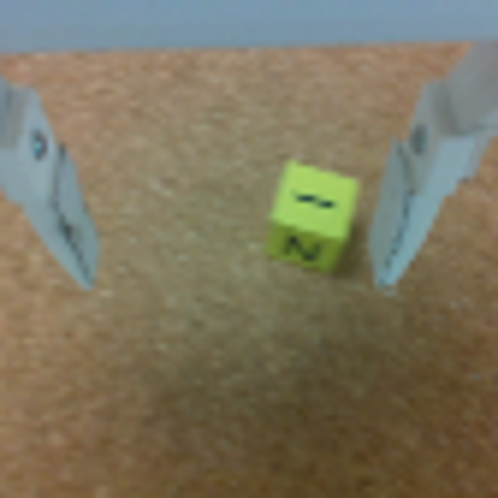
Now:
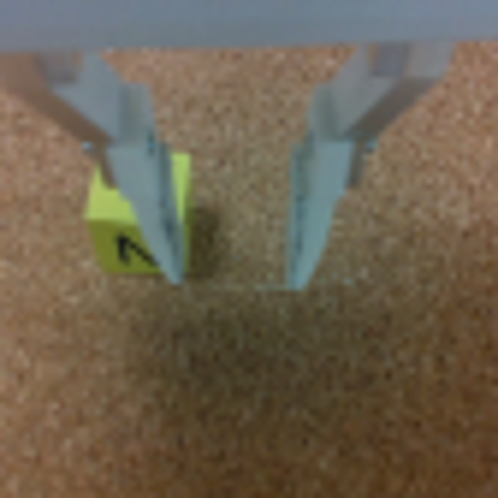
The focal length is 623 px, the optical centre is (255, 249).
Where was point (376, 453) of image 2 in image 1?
[451, 443]
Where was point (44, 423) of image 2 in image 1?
[212, 362]
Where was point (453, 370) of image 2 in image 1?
out of view
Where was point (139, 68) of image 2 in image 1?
[312, 84]
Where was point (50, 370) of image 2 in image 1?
[219, 324]
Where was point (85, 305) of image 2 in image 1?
[249, 279]
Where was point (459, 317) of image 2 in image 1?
out of view
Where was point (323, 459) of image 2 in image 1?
[410, 438]
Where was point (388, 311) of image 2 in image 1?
[481, 337]
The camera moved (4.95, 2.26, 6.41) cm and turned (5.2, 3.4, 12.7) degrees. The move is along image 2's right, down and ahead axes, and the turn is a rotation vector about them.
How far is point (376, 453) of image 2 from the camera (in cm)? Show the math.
Match in image 1: (451, 443)
Lens distortion: small
With the camera's turn undone = (451, 443) rotated by (-5.2, -3.4, -12.7) degrees = (461, 457)
Shift in x = 461 - 376 = 85 px
Pixels from centre = 461 - 255 = 206 px
Depth = (focal length × move right - pixels from centre × move ahead) / shift = (623 × 4.95 - 206 × 6.41) / 85 = (3083.85 - 1320.46) / 85 = 1763.39 / 85 = 20.7 cm
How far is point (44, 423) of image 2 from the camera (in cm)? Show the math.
Match in image 1: (212, 362)
Lens distortion: small
With the camera's turn undone = (212, 362) rotated by (-5.2, -3.4, -12.7) degrees = (207, 433)
Shift in x = 207 - 44 = 163 px
Pixels from centre = 207 - 255 = -48 px
Depth = (focal length × move right - pixels from centre × move ahead) / shift = (623 × 4.95 - (-48) × 6.41) / 163 = (3083.85 - (-307.68)) / 163 = 3391.53 / 163 = 20.8 cm
